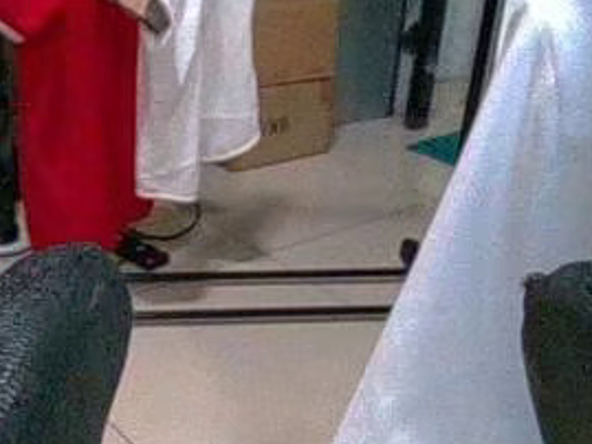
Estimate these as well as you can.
**Question:** Tell me the distance between the spot at pixel (18, 341) and the spot at pixel (14, 414). Use cm. Tell me briefly.
**Answer:** Roughly 1.0 centimeters in a straight line.

**Question:** Let me know the depth of the spot at pixel (18, 341). Use cm. Tell me briefly.
**Answer:** Its depth is about 7.4 centimeters.

**Question:** How much is the distance from the spot at pixel (93, 300) to the spot at pixel (60, 284), in cm? Tell me briefly.
**Answer:** About 0.4 centimeters.

**Question:** Estimate the distance between the camera and the spot at pixel (144, 159). Use cm. Tell me briefly.
**Answer:** About 138.3 centimeters from the camera.

